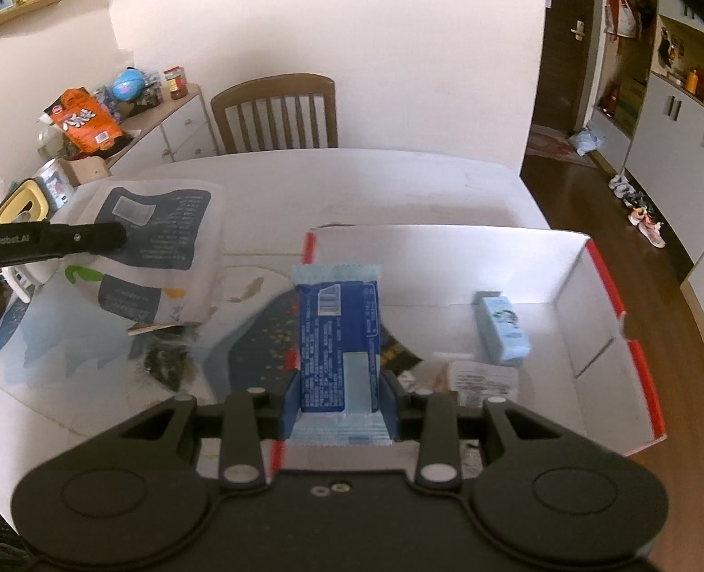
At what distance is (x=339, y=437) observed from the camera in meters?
0.116

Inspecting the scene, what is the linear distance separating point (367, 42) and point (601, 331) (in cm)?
106.4

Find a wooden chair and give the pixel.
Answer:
[277, 118]

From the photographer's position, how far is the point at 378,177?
497mm

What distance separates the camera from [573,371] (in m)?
0.282

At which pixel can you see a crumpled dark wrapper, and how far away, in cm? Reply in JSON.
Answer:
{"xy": [169, 361], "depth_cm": 30.1}

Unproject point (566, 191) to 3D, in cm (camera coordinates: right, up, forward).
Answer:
(125.9, 57.1, 162.5)

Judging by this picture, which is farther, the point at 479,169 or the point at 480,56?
the point at 480,56

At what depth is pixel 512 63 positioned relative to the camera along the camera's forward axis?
2.709 ft

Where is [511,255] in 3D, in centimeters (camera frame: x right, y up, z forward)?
(14.6, 2.9, 28.2)

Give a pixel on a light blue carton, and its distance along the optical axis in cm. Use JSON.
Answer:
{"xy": [502, 329], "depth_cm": 28.1}

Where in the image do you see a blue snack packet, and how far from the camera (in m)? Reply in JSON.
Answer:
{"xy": [338, 334], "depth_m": 0.132}

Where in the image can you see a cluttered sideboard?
(137, 122)

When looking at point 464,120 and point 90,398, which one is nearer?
point 90,398

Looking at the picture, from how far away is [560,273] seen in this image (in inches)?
11.61

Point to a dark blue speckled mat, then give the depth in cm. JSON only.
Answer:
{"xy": [268, 347], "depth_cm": 32.5}

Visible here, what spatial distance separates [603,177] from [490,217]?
209.6cm

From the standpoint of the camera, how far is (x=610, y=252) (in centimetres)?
132.5

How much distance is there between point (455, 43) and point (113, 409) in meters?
1.211

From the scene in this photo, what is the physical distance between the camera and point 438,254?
0.954ft

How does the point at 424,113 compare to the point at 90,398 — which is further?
the point at 424,113

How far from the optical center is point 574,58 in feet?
5.037

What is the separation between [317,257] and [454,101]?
101.4cm
